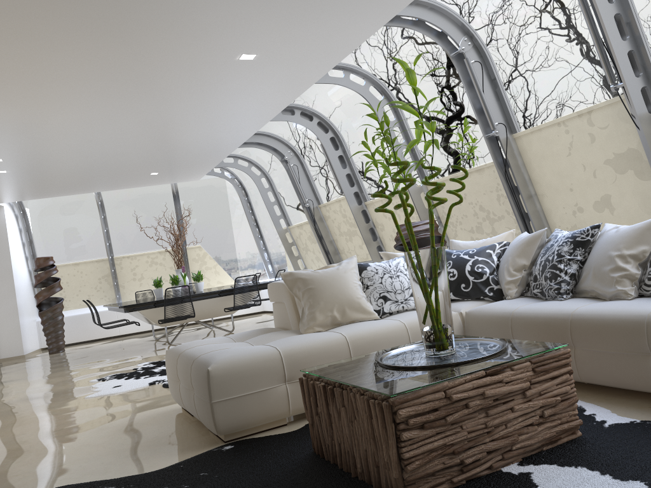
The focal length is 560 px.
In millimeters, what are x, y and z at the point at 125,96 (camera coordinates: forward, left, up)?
(5705, 2023, 1489)

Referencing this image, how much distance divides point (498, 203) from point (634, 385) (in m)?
3.54

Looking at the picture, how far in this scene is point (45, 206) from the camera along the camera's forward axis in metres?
11.6

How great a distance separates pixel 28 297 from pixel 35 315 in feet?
1.58

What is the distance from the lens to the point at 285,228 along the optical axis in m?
11.4

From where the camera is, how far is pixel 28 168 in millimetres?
8039

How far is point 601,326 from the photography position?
118 inches

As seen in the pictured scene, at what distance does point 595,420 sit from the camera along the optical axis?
269 centimetres

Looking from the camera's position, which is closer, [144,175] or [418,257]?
[418,257]

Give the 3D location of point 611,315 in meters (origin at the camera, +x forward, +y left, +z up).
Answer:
(2.96, -1.50, -0.38)

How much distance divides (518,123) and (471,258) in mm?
1978

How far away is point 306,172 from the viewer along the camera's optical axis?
384 inches

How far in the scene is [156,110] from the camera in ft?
20.7

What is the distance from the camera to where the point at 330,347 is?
3.54 meters

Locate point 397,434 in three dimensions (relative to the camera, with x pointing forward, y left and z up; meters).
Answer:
(2.14, -0.27, -0.72)

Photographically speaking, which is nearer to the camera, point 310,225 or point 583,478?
point 583,478

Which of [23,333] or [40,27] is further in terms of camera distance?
[23,333]

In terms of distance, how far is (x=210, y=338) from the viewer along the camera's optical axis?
435cm

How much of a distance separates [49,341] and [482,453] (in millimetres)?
10075

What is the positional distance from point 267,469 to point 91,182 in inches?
326

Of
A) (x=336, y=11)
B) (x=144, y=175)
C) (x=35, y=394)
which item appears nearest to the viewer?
(x=336, y=11)

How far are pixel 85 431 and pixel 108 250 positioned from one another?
8.50 m

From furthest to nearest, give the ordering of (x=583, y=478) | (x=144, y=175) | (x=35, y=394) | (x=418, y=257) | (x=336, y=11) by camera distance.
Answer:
1. (x=144, y=175)
2. (x=35, y=394)
3. (x=336, y=11)
4. (x=418, y=257)
5. (x=583, y=478)
